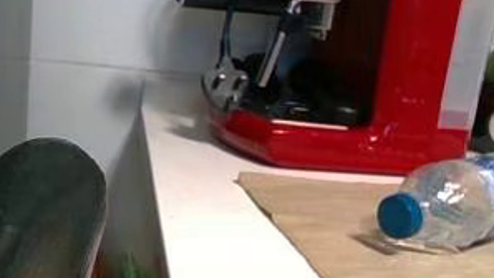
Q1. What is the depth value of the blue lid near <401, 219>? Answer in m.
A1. 0.429 m.

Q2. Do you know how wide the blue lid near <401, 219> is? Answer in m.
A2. 0.029 m.

